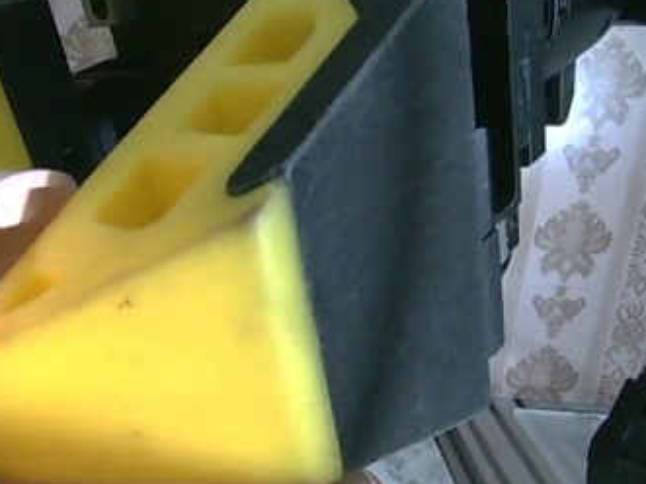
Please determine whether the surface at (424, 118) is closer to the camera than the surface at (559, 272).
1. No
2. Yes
2
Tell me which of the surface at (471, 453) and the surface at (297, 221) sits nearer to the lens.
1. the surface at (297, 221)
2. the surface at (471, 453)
1
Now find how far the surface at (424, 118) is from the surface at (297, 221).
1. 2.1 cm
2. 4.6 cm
1
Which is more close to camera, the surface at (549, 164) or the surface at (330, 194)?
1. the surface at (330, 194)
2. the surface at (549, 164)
1
